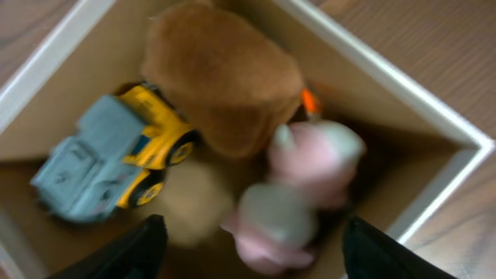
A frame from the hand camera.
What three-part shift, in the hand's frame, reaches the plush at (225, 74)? 13 millimetres to the left, 43 millimetres up, 68 millimetres forward.
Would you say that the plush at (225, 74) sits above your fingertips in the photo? Yes.
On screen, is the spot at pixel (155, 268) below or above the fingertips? Below.
